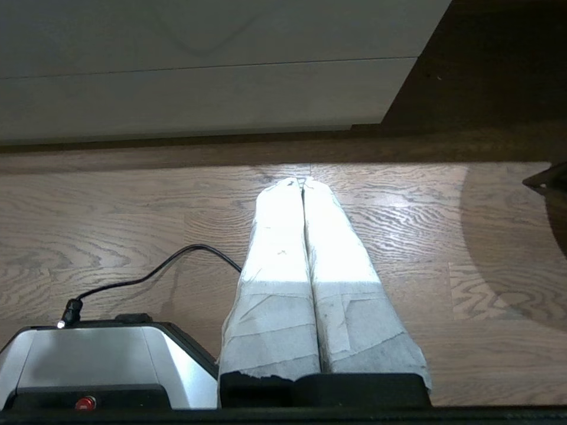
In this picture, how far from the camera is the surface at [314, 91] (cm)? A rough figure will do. Depth: 68 centimeters.
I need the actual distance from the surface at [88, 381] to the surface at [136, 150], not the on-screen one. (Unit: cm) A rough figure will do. Looks like 54 centimeters.
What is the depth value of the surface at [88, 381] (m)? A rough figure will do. About 0.60 meters.
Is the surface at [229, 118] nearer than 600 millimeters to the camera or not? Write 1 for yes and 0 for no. 0
